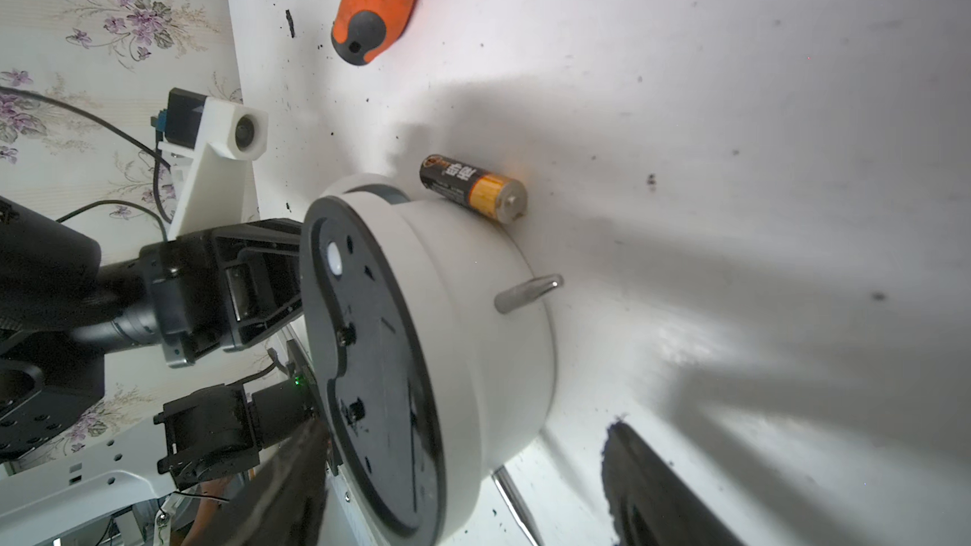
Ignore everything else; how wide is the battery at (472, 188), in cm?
That'd be about 1.4 centimeters.

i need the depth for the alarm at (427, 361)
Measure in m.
About 0.100 meters.

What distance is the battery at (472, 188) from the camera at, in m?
0.131 meters from the camera.

